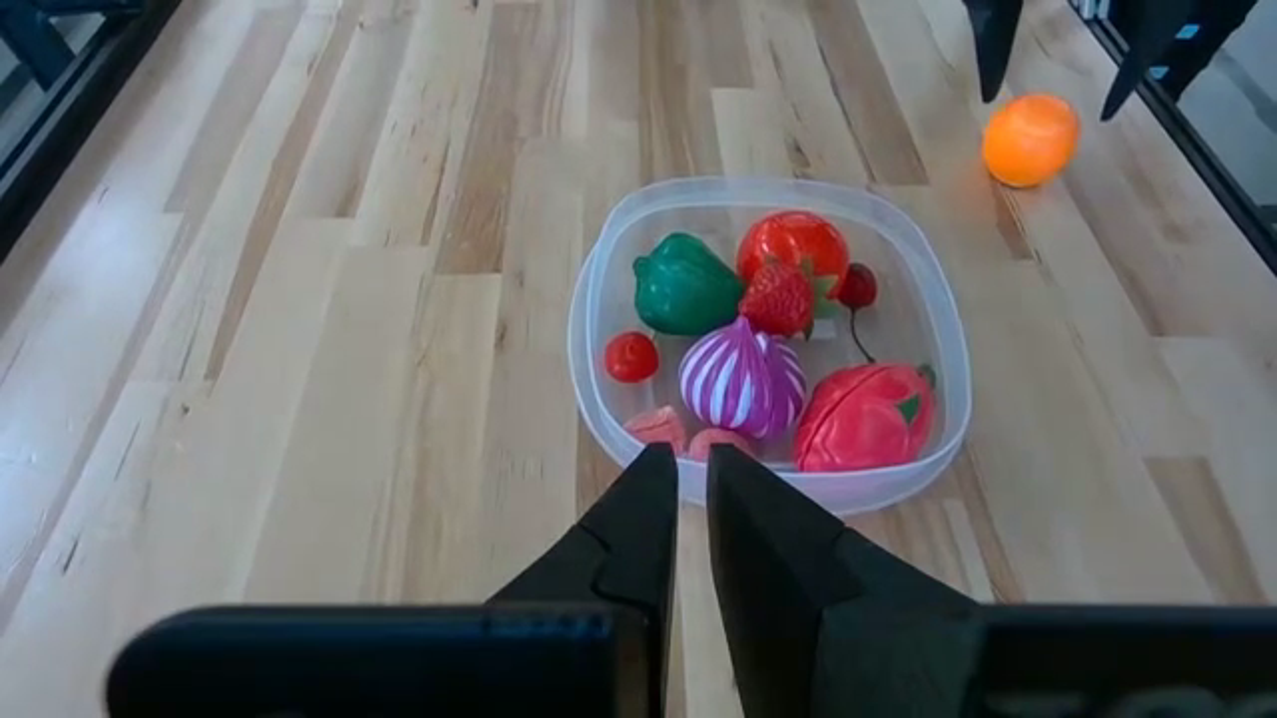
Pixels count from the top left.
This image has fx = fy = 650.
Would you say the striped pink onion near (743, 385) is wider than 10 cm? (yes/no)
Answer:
No
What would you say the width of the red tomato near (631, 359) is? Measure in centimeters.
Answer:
2.6 cm
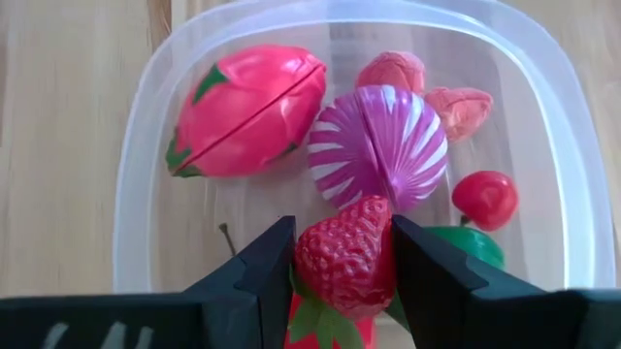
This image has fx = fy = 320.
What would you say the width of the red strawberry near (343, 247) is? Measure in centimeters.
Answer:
2.9 cm
